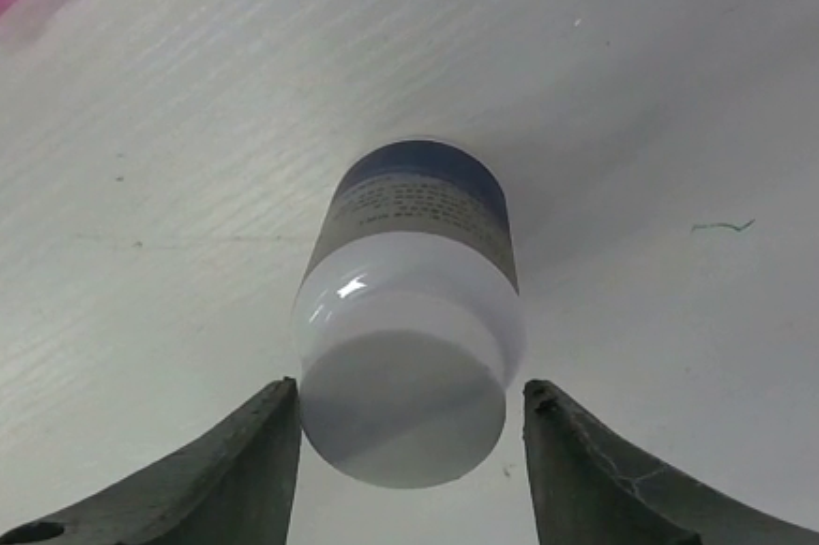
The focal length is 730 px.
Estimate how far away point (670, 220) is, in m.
0.205
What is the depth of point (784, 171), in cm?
19.6
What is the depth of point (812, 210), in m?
0.201
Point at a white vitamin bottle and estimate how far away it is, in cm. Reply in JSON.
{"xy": [409, 324], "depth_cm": 12.7}
